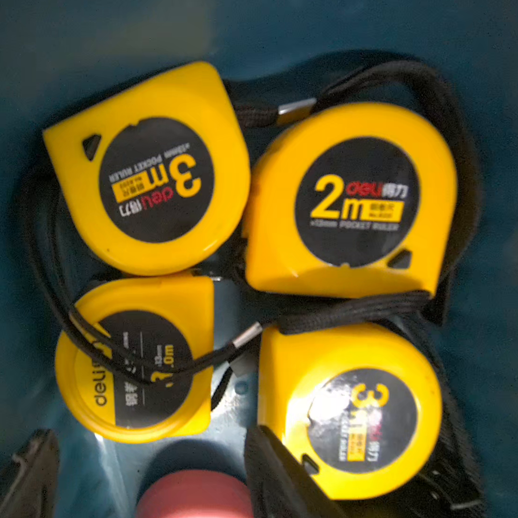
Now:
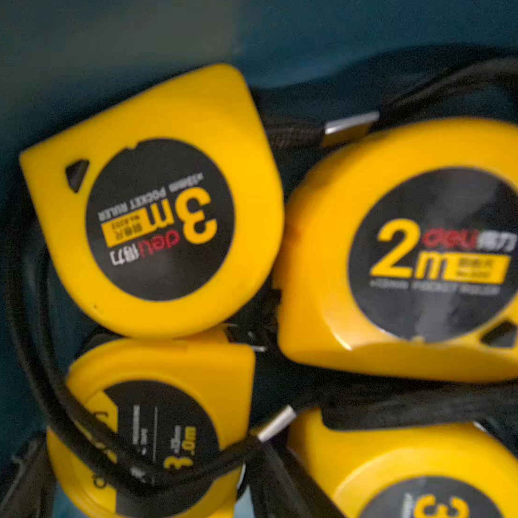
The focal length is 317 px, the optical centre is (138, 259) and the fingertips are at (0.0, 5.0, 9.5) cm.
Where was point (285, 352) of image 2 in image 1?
[251, 283]
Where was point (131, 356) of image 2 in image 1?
[120, 293]
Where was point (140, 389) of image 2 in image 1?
[128, 318]
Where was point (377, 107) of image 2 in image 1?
[314, 94]
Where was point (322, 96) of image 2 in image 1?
[275, 86]
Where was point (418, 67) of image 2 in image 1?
[342, 67]
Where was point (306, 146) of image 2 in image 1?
[265, 125]
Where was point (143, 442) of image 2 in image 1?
[133, 363]
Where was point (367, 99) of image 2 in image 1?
[307, 89]
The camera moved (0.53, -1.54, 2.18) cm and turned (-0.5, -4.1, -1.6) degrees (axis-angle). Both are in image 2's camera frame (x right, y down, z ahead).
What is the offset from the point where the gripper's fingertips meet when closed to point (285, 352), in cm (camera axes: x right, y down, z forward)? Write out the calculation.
Same point in image 1: (251, 283)
Lens distortion: small
Without the rotation = (251, 283) rotated by (0.5, 4.1, 1.6) degrees = (276, 284)
Disparity in y = 284 - 352 = -68 px
Pixels from centre = 284 - 259 = 25 px
Depth = (focal length * move down - pixels from centre * move ahead) / disparity = (317 * (-1.54) - 25 * 2.18) / (-68) = (-488.18 - 54.5) / (-68) = -542.68 / (-68) = 8.0 cm
Right of the camera = (x - centre x) * depth / focal length = (285 - 138) * 8.0 / 317 = 3.7 cm
Down from the camera = (y - centre y) * depth / focal length = (352 - 259) * 8.0 / 317 = 2.3 cm
Offset = (right, down, depth) - fingertips = (3.7, 2.3, 8.0) - (0.0, 5.0, 9.5) = (3.7, -2.7, -1.5) cm
Between the fingers? no
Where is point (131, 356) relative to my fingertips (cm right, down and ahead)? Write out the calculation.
Same point in image 1: (120, 293)
Lens distortion: small
Without the rotation = (120, 293) rotated by (0.5, 4.1, 1.6) degrees = (142, 290)
Disparity in y = 290 - 356 = -66 px
Pixels from centre = 290 - 259 = 31 px
Depth = (focal length * move down - pixels from centre * move ahead) / disparity = (317 * (-1.54) - 31 * 2.18) / (-66) = (-488.18 - 67.58) / (-66) = -555.76 / (-66) = 8.4 cm
Right of the camera: about -0.2 cm
Down from the camera: about 2.4 cm
Offset = (right, down, depth) - fingertips = (-0.2, 2.4, 8.4) - (0.0, 5.0, 9.5) = (-0.2, -2.6, -1.1) cm
Between the fingers? no
